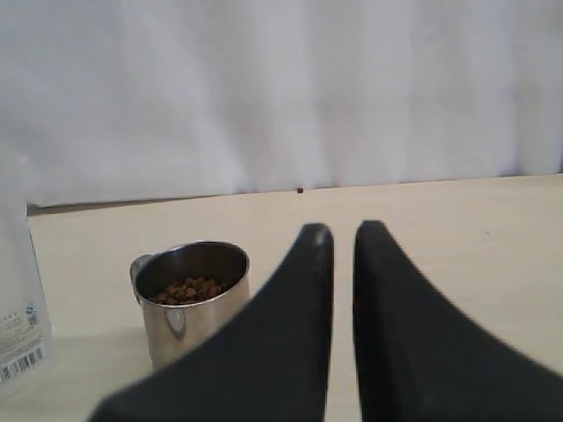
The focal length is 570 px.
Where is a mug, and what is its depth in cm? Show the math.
Position in the image: (177, 328)
Endpoints: (144, 313), (248, 286)
Apparent span = √((248 - 144)² + (313 - 286)²) = 107 px
True span ≈ 7.2 cm
Depth = focal length · true span / apparent span = 570 · 7.2 / 107 = 38.4 cm
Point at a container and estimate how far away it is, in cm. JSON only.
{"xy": [2, 320], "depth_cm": 40.0}
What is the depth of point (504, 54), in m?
0.696
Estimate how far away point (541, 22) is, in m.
0.687
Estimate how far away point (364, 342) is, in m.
0.097
